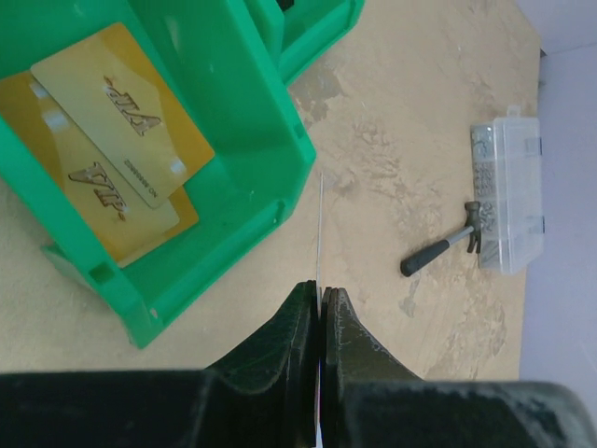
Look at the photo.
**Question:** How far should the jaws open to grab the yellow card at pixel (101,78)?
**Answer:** 52 millimetres

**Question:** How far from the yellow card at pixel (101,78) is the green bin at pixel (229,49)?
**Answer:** 70 millimetres

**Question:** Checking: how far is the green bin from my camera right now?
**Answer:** 193 millimetres

